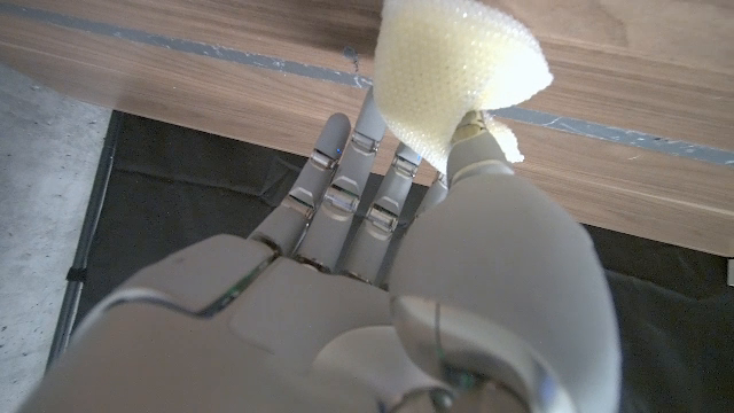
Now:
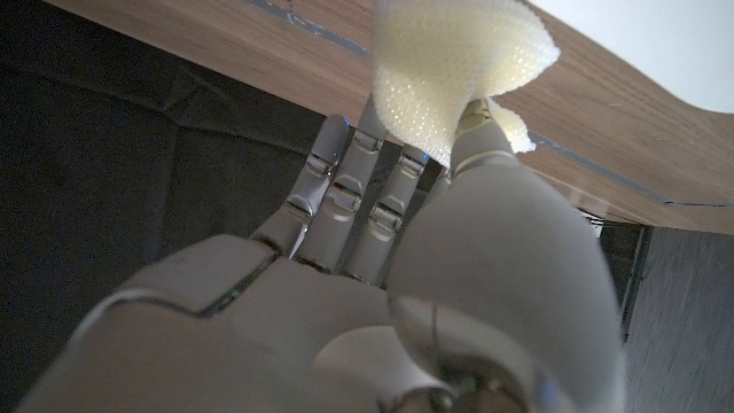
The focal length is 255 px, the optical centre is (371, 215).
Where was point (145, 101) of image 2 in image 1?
[247, 189]
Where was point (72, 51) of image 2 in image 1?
[205, 159]
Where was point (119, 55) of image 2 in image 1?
[234, 156]
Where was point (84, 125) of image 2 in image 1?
[204, 214]
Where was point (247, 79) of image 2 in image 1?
hidden
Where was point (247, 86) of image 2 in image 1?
hidden
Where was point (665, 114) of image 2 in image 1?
out of view
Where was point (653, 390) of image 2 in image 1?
out of view
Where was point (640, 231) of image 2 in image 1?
out of view
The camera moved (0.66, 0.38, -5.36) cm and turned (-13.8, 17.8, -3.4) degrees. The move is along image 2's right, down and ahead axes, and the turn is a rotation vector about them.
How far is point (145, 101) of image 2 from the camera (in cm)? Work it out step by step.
In image 1: (247, 189)
Lens distortion: small, but non-square pixels can throw off triangulation
Depth: about 44.2 cm
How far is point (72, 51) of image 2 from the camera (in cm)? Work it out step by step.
In image 1: (205, 159)
Lens distortion: small, but non-square pixels can throw off triangulation
Depth: about 41.6 cm
